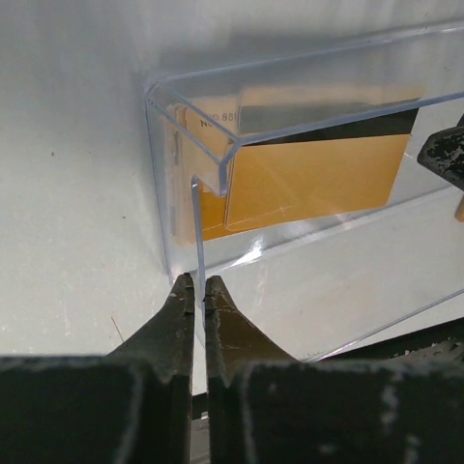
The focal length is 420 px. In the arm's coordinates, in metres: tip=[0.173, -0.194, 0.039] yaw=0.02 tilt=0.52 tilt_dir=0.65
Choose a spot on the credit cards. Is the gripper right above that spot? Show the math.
Credit cards: pixel (316, 175)
Going straight down, the gripper lands at: (171, 240)
Offset right in the picture ≈ 0.067 m
Offset up in the picture ≈ 0.019 m
Picture right, in the arm's axes = (cos(yaw), sin(yaw)) = (cos(0.02), sin(0.02)) = (1.000, 0.020)
Picture up, in the arm's axes = (-sin(yaw), cos(yaw)) = (-0.020, 1.000)
Move = offset right × picture right + offset up × picture up = 0.067 × (1.000, 0.020) + 0.019 × (-0.020, 1.000) = (0.067, 0.020) m
Target = tip + move = (0.173, -0.194) + (0.067, 0.020) = (0.240, -0.174) m
Distance to move = √(0.067² + 0.020²) = 0.070 m
Lined up (within 0.02 m)? 0.070 ≥ 0.02, so no
